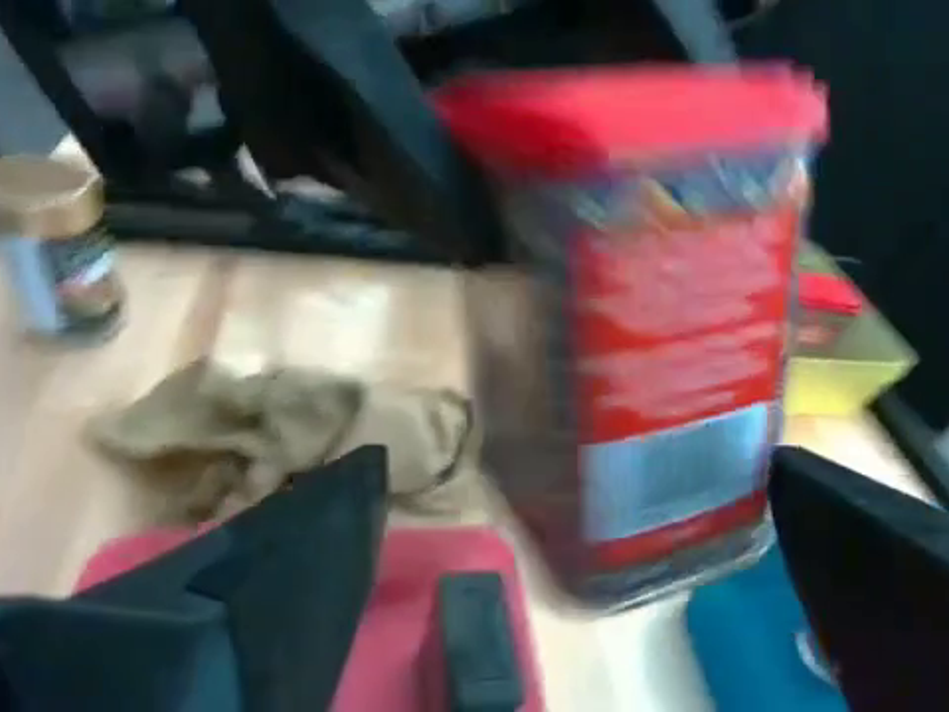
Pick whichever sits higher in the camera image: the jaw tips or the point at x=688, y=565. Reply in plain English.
The jaw tips are higher in the camera image.
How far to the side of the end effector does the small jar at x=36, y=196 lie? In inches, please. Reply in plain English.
Close to 11.3 inches left.
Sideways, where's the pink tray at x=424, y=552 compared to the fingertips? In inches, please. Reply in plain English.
2.2 inches left, approximately.
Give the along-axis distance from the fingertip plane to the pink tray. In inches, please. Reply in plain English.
Approx. 6.5 inches.
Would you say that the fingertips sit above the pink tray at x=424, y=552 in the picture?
Yes.
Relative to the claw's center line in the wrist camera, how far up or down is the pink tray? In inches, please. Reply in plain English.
Offset is 5.7 inches down.
